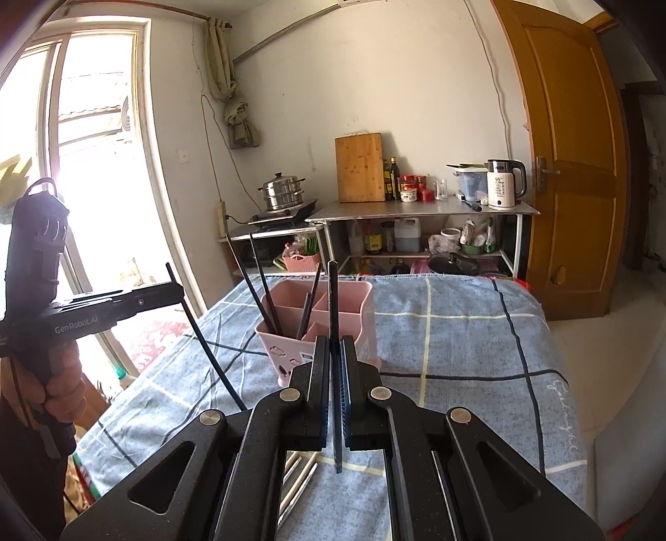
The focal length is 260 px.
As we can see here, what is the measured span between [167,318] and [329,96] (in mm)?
2280

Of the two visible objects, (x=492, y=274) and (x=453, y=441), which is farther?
(x=492, y=274)

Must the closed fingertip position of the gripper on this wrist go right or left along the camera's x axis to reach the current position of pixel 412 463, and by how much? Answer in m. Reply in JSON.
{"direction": "right", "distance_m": 0.019}

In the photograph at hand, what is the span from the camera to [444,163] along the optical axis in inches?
52.06

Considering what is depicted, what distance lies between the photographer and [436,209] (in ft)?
3.767

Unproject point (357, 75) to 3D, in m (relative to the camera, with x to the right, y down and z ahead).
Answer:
(0.162, -1.281, 1.227)

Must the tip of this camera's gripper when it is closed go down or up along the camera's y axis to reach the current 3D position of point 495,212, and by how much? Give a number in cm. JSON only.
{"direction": "up", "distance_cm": 33.7}

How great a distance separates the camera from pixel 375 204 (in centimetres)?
143.2

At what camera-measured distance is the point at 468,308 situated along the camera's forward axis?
448 mm

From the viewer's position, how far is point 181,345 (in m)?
0.496

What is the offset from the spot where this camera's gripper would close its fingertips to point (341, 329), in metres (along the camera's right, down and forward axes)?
(0.011, 0.026, 0.187)

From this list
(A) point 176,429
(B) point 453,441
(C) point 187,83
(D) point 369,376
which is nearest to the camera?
(B) point 453,441

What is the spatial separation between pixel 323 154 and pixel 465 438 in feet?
5.707

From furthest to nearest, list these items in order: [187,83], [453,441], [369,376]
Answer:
1. [187,83]
2. [369,376]
3. [453,441]

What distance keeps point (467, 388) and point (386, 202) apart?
1324 mm

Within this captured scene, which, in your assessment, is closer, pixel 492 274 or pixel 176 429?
pixel 176 429

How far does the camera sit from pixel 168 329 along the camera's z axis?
1.854m

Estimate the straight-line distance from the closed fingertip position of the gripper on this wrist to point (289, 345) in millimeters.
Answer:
192

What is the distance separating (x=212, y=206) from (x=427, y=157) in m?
1.359

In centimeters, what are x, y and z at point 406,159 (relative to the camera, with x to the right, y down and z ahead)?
(45.5, -73.5, 139.8)

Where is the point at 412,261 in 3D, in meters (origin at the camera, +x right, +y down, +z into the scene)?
(0.503, -0.109, 1.533)

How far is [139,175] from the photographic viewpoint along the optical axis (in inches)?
43.45

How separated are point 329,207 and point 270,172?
57.7 centimetres

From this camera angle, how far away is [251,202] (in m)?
1.767

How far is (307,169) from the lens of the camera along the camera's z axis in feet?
5.374

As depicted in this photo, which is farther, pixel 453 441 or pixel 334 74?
pixel 334 74

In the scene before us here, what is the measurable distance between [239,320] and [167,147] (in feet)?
4.014
